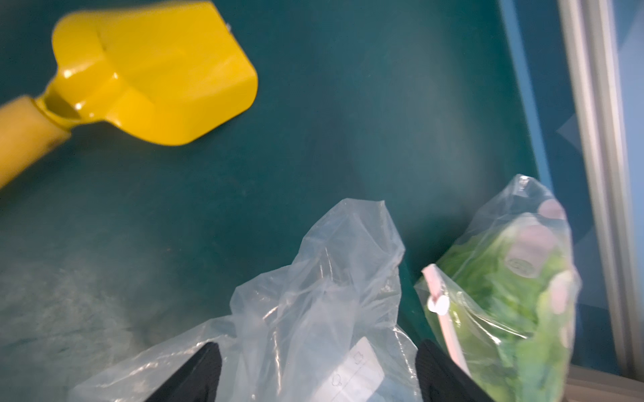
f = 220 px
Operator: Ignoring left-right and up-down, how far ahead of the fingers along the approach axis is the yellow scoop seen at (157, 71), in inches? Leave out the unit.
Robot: 2.7
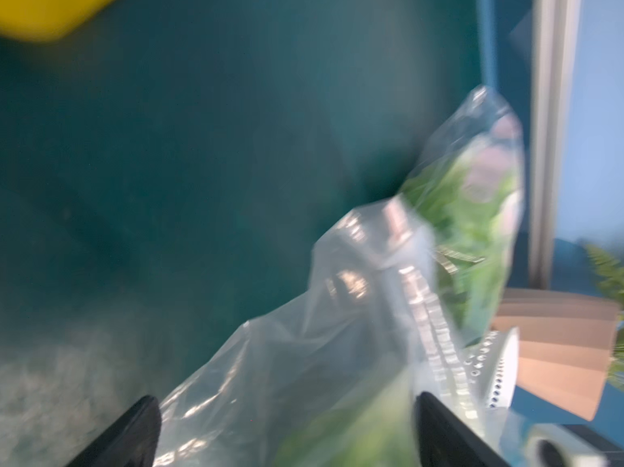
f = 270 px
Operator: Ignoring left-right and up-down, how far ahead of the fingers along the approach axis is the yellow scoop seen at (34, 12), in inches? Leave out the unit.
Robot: 1.8
